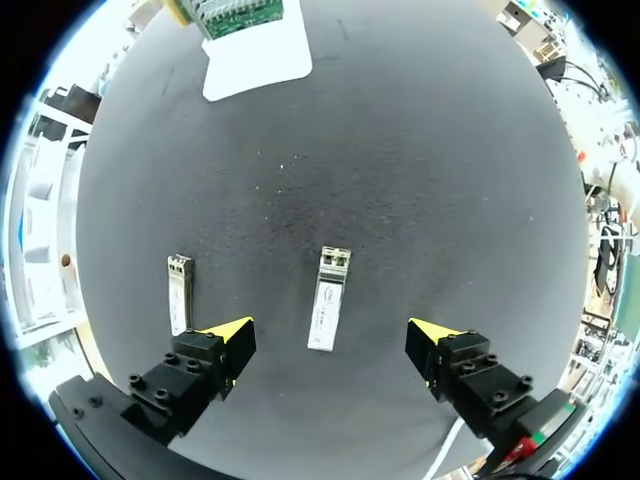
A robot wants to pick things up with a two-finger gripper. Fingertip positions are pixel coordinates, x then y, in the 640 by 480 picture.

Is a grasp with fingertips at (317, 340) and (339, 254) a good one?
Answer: No

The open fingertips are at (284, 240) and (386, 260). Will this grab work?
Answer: Yes

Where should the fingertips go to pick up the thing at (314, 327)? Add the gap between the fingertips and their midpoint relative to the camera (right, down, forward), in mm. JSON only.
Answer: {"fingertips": [[295, 296], [359, 305]], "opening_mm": 36, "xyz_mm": [-1, 31, 111]}

